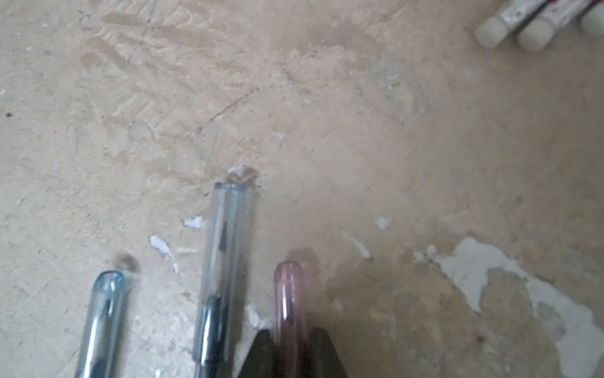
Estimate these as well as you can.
I want to know how far the rounded bluish cap located at (103, 316) is from the camera. Answer: Estimated at 10.3 cm.
What distance is pixel (569, 323) from the camera at? Answer: The depth is 9.8 cm.
How far into the scene is pixel (332, 216), counting from the camera? Answer: Looks like 10.2 cm.
